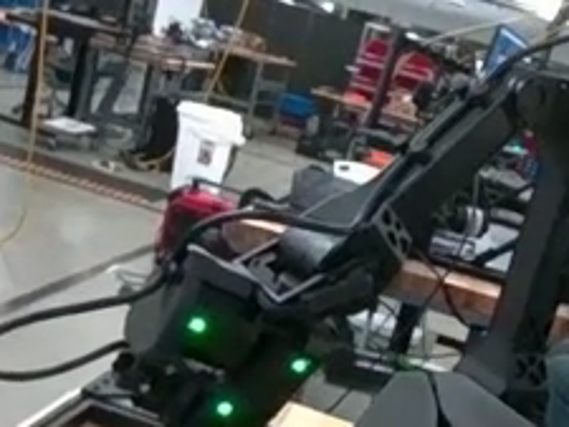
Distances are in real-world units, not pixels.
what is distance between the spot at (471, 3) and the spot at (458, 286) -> 12.6 feet
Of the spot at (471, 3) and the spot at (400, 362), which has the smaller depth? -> the spot at (400, 362)
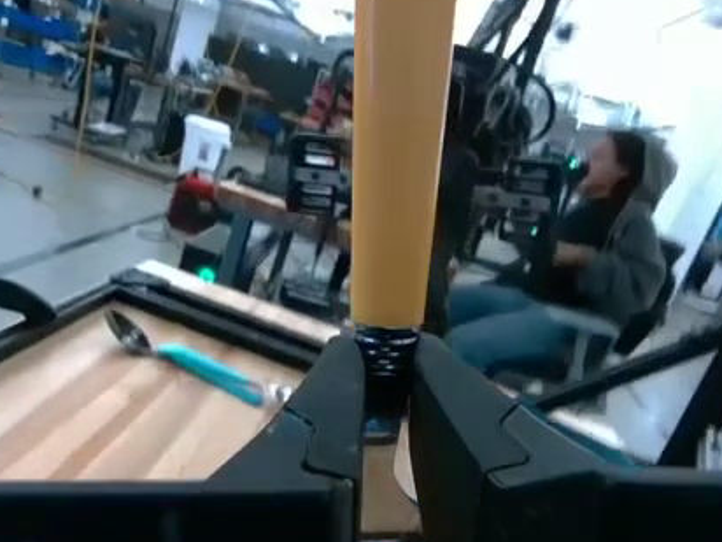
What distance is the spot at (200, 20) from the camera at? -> 16.3 feet
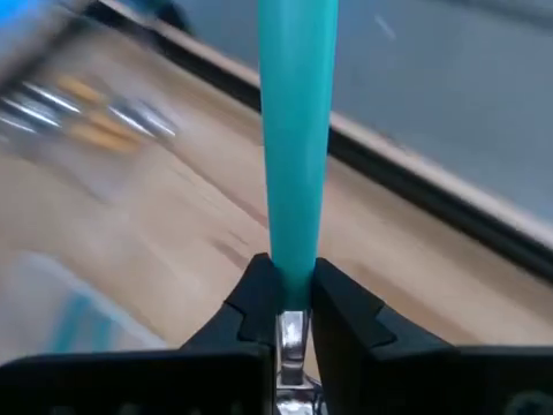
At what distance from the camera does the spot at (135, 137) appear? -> 1.4 feet
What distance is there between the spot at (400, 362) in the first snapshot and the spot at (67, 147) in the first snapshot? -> 11.8 feet
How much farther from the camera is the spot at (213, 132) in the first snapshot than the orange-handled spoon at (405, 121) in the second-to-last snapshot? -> 16.1 feet
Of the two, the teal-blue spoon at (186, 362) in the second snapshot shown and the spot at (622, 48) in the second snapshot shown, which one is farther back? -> the spot at (622, 48) in the second snapshot shown
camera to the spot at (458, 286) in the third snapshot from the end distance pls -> 5.6 feet
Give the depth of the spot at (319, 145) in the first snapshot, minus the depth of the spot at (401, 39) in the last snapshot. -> 15.8 feet
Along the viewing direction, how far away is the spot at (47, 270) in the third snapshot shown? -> 1.2 feet
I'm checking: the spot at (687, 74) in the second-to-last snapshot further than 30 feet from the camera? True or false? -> false
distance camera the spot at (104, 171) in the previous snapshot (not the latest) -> 15.9 feet
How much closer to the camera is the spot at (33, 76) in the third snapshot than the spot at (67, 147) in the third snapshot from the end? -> 17.2 feet
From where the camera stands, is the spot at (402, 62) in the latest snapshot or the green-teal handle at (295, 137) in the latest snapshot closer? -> the green-teal handle at (295, 137) in the latest snapshot
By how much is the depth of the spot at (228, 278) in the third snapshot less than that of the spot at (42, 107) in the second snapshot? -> 15.6 feet
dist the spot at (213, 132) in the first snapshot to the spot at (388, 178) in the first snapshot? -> 14.6 feet
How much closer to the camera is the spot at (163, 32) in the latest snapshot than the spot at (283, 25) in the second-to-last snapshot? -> 14.7 feet
